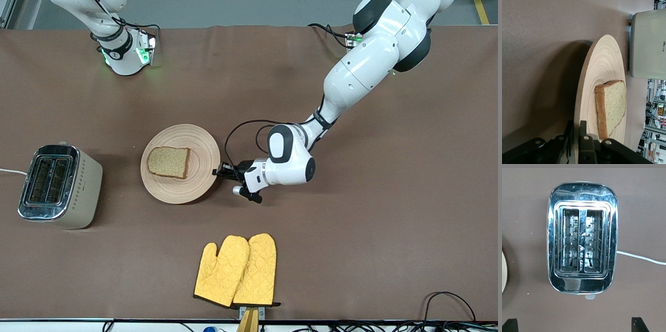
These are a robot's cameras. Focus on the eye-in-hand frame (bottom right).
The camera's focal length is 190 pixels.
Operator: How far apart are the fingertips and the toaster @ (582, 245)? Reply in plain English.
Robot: The gap from the gripper tips to the toaster @ (582, 245) is around 26.8 centimetres.
